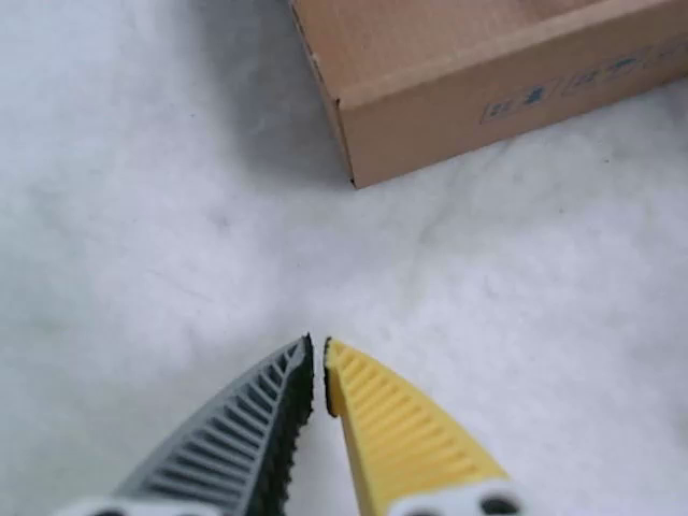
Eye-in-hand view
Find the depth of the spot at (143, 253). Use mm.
151
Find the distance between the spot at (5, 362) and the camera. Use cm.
14.7
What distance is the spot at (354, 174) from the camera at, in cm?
13.6
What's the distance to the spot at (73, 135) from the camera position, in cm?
16.0
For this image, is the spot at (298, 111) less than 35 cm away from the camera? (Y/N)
Y
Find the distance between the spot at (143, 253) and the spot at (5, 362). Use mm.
53
